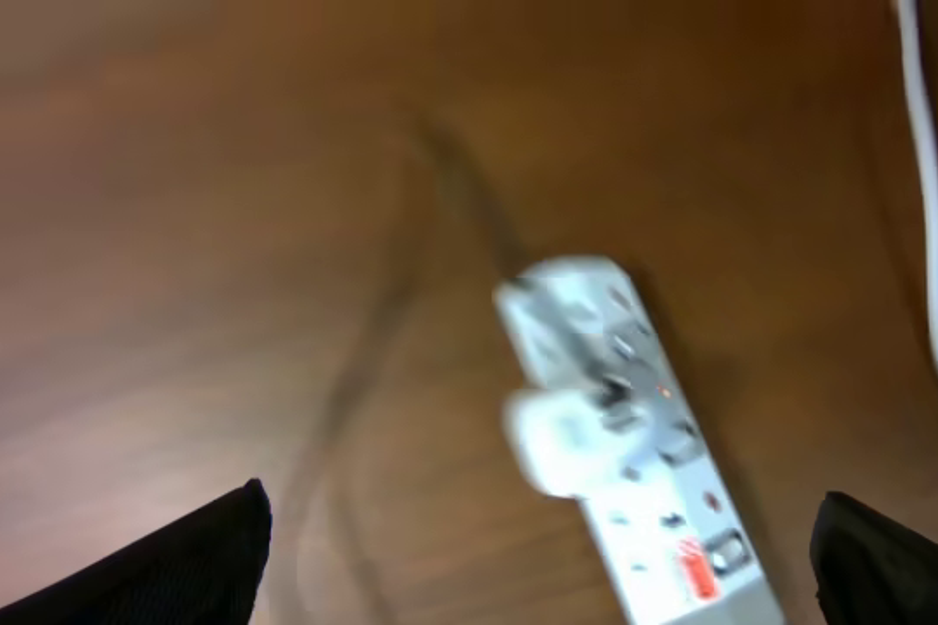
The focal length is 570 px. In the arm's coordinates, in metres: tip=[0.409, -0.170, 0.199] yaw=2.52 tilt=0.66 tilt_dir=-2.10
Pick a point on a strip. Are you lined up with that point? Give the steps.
Strip: at (660, 504)
Where the gripper would land if lowered straight down: (566, 471)
Error right in the picture ≈ 0.044 m
Error up in the picture ≈ -0.017 m
Picture right, in the arm's axes = (cos(yaw), sin(yaw)) = (cos(2.52), sin(2.52)) = (-0.813, 0.582)
Picture up, in the arm's axes = (-sin(yaw), cos(yaw)) = (-0.582, -0.813)
Move = error right * picture right + error up * picture up = 0.044 * (-0.813, 0.582) + (-0.017) * (-0.582, -0.813) = (-0.026, 0.039) m
Target = tip + move = (0.409, -0.170) + (-0.026, 0.039) = (0.383, -0.131) m
Distance to move = sqrt((-0.026)^2 + 0.039^2) = 0.047 m
Lined up (within 0.02 m)? 0.047 >= 0.02, so no
